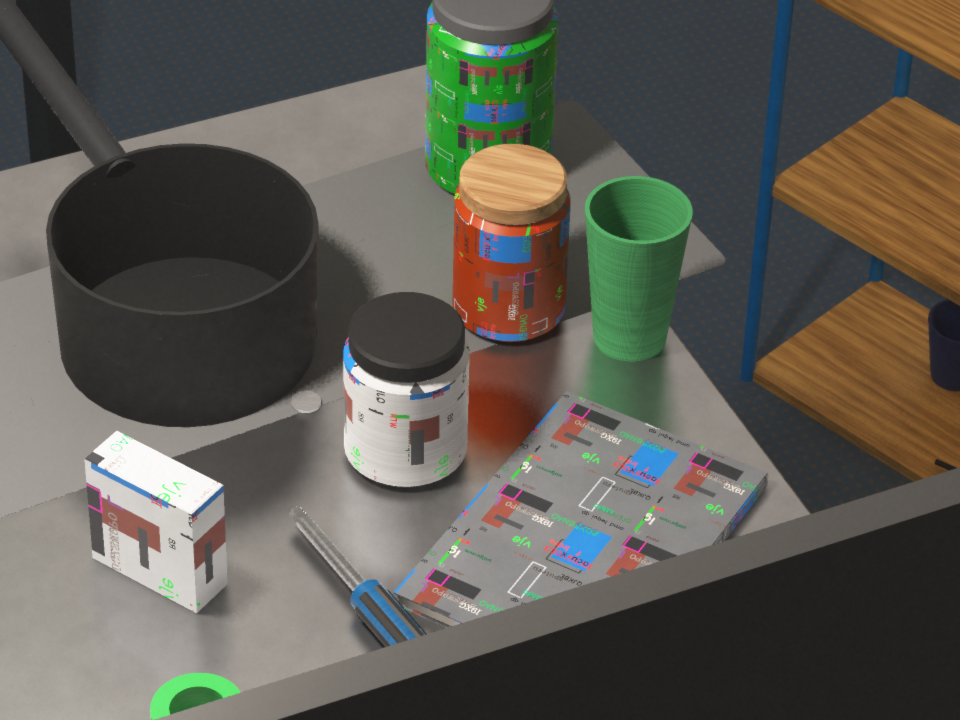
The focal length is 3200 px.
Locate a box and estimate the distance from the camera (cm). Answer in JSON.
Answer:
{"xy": [157, 521], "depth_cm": 185.5}

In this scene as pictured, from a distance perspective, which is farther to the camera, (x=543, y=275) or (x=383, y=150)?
(x=383, y=150)

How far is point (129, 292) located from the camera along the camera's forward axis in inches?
82.50

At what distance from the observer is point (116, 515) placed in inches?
73.88

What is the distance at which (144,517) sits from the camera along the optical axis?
1860 mm

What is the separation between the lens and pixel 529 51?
82.63 inches

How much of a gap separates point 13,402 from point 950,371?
160.5 centimetres

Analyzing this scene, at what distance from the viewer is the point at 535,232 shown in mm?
2009

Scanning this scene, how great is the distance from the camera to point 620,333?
2045 millimetres

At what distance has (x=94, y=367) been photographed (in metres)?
1.997

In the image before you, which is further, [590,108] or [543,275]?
[590,108]

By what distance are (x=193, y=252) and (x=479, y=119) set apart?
20.9 centimetres

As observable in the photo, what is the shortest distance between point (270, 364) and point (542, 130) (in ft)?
0.923

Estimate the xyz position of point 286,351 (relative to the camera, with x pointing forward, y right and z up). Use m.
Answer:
(2.006, -0.121, 0.005)

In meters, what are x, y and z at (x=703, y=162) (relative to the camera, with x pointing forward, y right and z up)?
(3.747, 0.261, 0.231)

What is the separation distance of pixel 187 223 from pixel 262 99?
5.674ft

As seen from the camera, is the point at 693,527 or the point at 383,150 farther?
the point at 383,150

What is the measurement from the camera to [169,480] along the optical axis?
185.0 cm

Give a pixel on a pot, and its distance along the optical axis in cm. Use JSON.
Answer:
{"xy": [174, 260], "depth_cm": 212.1}
